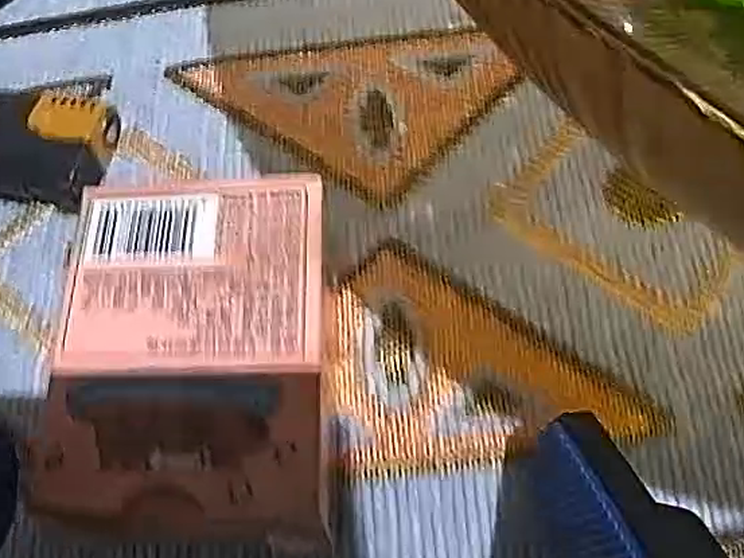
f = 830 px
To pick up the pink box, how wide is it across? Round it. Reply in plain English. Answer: Maybe 4 centimeters.
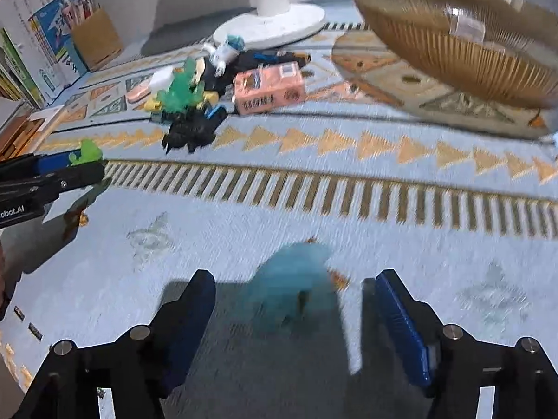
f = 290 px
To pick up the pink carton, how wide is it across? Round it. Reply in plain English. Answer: Maybe 6 centimeters.
